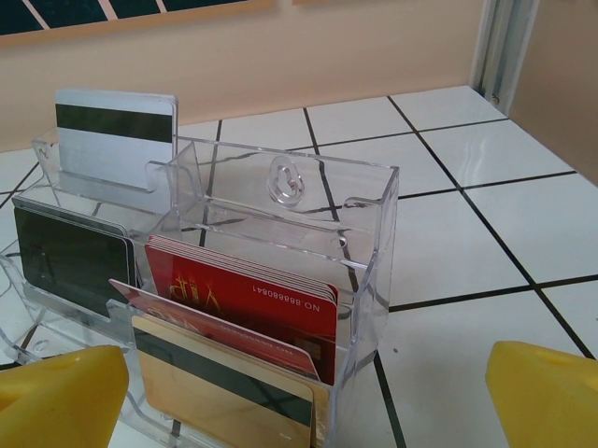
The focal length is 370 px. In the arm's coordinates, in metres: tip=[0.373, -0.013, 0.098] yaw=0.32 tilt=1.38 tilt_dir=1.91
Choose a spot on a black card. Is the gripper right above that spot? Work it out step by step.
Black card: pixel (71, 259)
Where the gripper would land: below the image
Gap right in the image ~ -0.119 m
Gap up in the image ~ 0.083 m
Image right, in the arm's axes = (cos(yaw), sin(yaw)) = (cos(0.32), sin(0.32)) = (0.949, 0.315)
Image up, in the arm's axes = (-sin(yaw), cos(yaw)) = (-0.315, 0.949)
Move = gap right * image right + gap up * image up = -0.119 * (0.949, 0.315) + 0.083 * (-0.315, 0.949) = (-0.139, 0.041) m
Target = tip + move = (0.373, -0.013) + (-0.139, 0.041) = (0.234, 0.028) m
Length of the move = sqrt((-0.139)**2 + 0.041**2) = 0.145 m
Lined up (within 0.02 m)? 0.145 >= 0.02, so no
